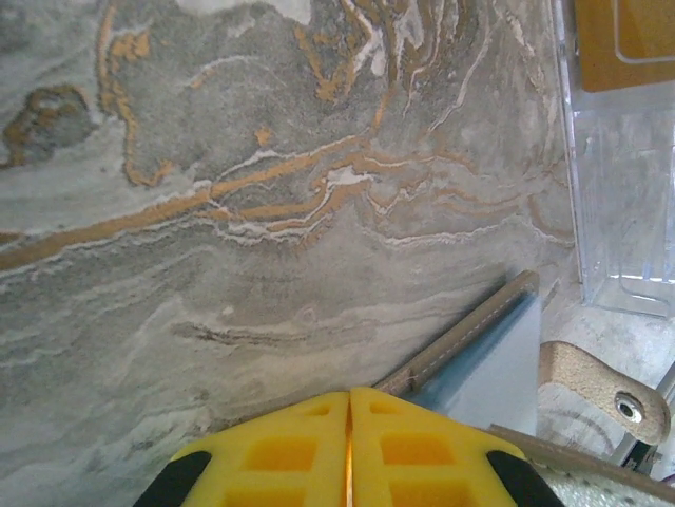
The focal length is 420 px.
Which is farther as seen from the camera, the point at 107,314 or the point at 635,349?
the point at 635,349

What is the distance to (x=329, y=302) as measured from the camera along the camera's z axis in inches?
3.26

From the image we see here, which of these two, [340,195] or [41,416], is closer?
[41,416]

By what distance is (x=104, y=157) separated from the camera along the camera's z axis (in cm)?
5.1

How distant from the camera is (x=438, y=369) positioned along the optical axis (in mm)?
105

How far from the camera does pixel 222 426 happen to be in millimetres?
72

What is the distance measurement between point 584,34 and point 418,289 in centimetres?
9.0

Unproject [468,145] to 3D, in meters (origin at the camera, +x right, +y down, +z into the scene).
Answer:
(0.031, -0.027, 0.102)

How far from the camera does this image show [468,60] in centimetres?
9.4

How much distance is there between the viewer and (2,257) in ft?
0.154

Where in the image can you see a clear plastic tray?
(622, 211)

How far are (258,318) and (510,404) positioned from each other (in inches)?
3.68

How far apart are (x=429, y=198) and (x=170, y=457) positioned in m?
0.073

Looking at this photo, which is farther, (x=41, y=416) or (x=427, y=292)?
(x=427, y=292)

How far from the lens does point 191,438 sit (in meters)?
0.069

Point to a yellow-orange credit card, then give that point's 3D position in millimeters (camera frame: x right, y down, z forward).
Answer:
[622, 42], at (79, -59, 115)

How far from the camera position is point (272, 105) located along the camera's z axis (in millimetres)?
65

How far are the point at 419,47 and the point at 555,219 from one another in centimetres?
9.2

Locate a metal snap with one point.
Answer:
[629, 408]

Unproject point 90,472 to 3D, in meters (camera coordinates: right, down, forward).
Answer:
(-0.037, 0.032, 0.059)
